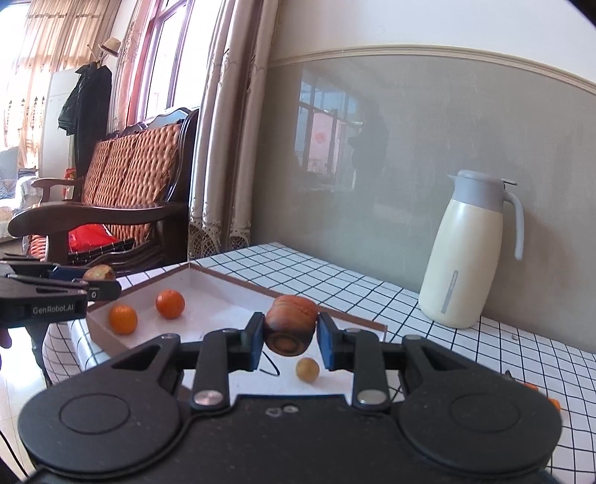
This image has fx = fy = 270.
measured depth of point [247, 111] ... 70.1 centimetres.
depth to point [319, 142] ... 69.5 centimetres.
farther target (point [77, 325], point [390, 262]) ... Point [390, 262].
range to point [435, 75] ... 47.0 centimetres.
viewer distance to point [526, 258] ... 42.1 centimetres.
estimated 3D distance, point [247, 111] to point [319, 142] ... 22.1 centimetres.
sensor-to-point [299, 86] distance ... 69.6 centimetres.
